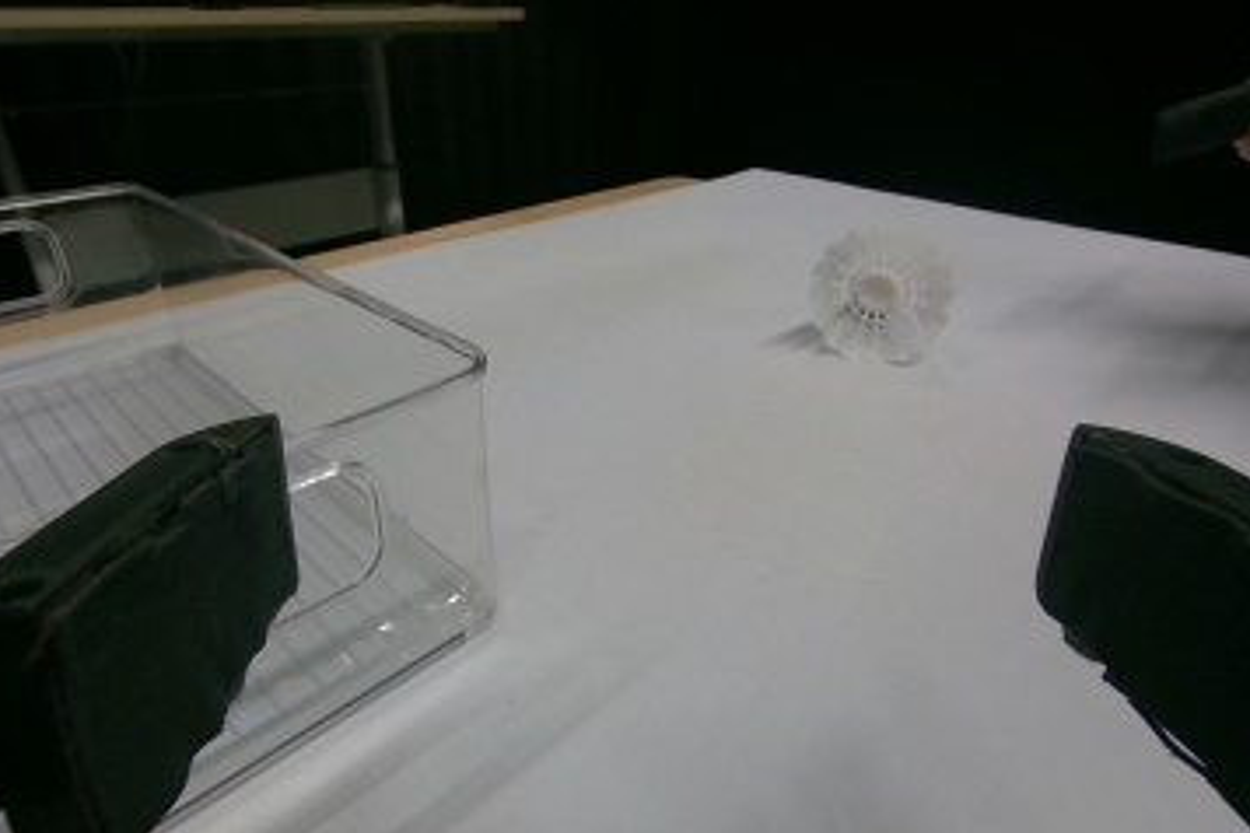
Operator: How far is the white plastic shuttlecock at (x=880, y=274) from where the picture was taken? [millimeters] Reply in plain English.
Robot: In this image, the depth of the white plastic shuttlecock at (x=880, y=274) is roughly 362 millimeters.
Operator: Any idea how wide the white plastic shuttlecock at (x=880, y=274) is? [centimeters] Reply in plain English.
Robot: The white plastic shuttlecock at (x=880, y=274) measures 6 centimeters across.
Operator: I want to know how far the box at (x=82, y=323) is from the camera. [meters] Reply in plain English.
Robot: The box at (x=82, y=323) is at a depth of 0.36 meters.
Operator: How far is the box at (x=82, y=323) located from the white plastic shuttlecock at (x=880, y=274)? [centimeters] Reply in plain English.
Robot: A straight line from the box at (x=82, y=323) to the white plastic shuttlecock at (x=880, y=274) would be 38 centimeters long.
